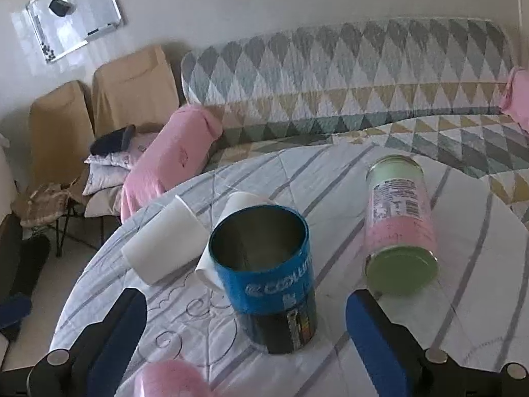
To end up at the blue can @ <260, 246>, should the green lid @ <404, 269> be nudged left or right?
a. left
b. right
a.
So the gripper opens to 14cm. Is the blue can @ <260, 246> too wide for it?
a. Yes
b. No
b.
